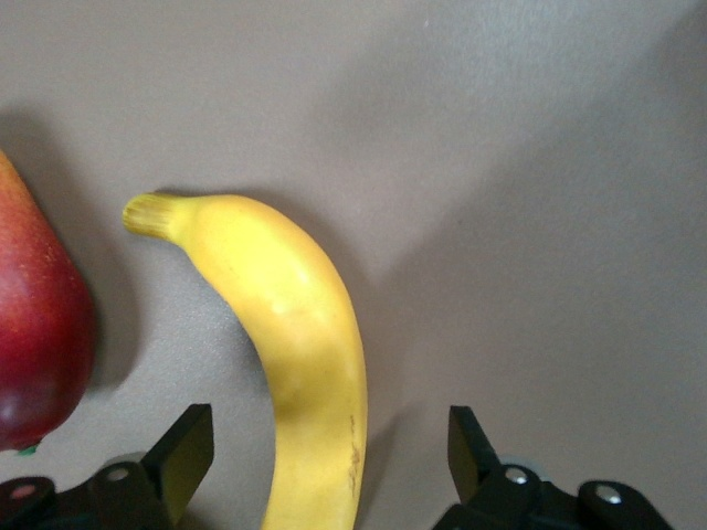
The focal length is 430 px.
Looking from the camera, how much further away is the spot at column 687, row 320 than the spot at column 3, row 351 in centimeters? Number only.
3.5
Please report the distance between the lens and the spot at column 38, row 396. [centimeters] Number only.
14.7
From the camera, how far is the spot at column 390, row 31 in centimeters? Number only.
16.1
